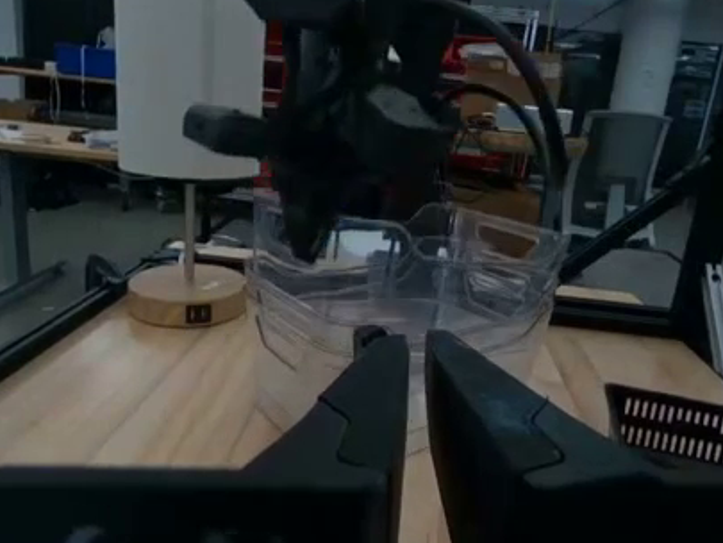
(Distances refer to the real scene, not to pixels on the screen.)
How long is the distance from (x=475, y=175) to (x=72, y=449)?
2404mm

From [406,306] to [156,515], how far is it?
35.9 cm

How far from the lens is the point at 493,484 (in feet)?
0.227

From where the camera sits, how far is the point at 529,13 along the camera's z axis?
454.5cm

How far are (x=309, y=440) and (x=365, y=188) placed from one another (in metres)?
0.319

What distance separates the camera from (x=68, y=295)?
2.815 m

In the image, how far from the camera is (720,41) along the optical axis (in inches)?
183.19

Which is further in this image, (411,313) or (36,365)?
(36,365)

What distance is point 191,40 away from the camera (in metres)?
0.570

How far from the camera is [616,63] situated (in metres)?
4.798

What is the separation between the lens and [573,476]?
58 mm

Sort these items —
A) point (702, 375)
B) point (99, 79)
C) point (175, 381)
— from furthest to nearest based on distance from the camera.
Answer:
point (99, 79) → point (702, 375) → point (175, 381)

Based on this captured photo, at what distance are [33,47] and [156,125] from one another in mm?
5240

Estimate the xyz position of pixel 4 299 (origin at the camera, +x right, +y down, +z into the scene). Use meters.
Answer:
(-1.625, 0.126, 2.646)

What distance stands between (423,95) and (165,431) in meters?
0.326

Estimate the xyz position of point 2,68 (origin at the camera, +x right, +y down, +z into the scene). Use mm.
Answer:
(-2653, -1499, 4259)

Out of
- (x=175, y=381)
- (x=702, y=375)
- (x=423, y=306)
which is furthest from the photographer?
(x=702, y=375)

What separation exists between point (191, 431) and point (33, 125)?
2.696 m

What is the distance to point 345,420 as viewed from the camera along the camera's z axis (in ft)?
0.231

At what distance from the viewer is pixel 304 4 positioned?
0.941 ft

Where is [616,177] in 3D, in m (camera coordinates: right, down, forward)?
(1.309, -0.481, 2.921)

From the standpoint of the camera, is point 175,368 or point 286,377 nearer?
point 286,377

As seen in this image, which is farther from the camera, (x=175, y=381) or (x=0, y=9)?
(x=0, y=9)
